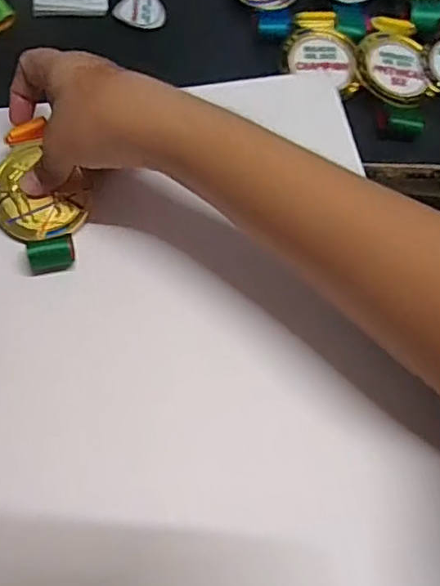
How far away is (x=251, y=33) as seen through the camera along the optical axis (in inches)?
18.71

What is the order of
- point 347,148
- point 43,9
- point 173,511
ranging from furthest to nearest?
point 43,9 > point 347,148 > point 173,511

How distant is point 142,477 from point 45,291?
129mm

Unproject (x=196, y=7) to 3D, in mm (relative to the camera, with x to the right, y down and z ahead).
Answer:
(-21, -239, 483)

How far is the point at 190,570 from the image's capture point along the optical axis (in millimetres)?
288

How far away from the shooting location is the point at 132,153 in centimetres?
29.4

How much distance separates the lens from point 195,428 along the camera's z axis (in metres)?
0.322

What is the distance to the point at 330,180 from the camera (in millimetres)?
274

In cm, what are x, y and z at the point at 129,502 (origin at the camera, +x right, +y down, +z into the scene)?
(-4.9, 11.4, 30.0)

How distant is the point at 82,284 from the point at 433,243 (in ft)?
0.665

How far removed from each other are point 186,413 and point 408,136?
0.843 feet

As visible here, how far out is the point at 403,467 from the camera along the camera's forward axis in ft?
0.991

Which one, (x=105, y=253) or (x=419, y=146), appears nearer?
(x=105, y=253)

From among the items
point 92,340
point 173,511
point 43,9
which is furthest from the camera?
point 43,9

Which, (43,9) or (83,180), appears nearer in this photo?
(83,180)

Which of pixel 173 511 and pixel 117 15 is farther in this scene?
pixel 117 15

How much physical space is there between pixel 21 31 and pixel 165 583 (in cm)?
42.6

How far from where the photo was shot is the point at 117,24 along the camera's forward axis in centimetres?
47.3

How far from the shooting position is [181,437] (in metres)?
0.319

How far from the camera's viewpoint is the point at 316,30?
451 millimetres

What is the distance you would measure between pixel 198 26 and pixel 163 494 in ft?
1.231

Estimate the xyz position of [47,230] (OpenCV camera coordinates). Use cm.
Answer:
(-11.0, -4.0, 35.4)

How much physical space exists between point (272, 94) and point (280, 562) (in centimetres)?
32.1
